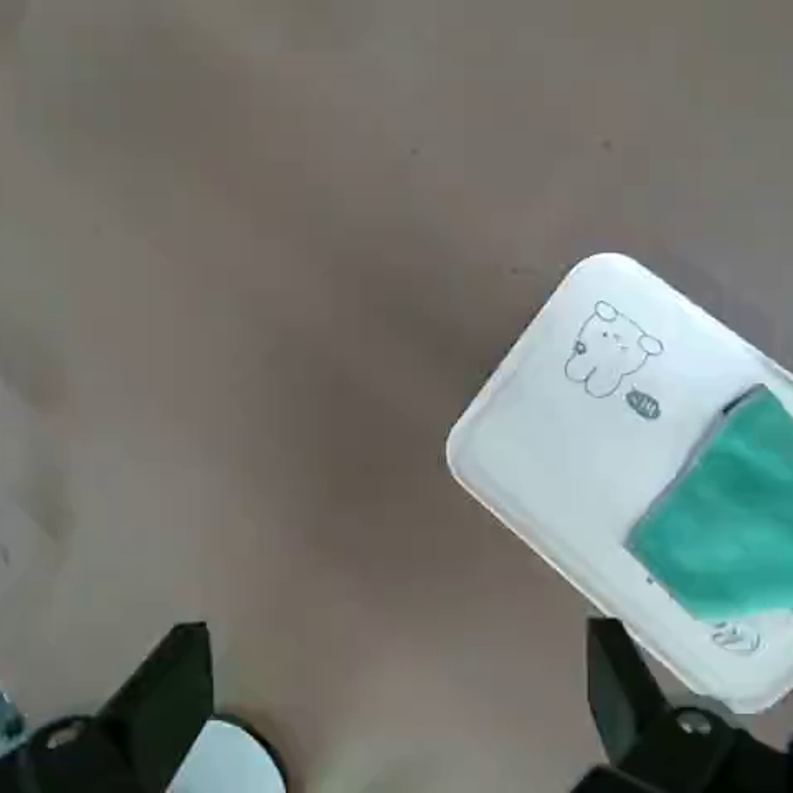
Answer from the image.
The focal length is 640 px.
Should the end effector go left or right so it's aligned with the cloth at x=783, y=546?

right

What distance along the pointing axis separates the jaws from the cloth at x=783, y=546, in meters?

~0.250 m

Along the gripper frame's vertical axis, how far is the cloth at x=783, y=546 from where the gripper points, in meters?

down 0.070 m

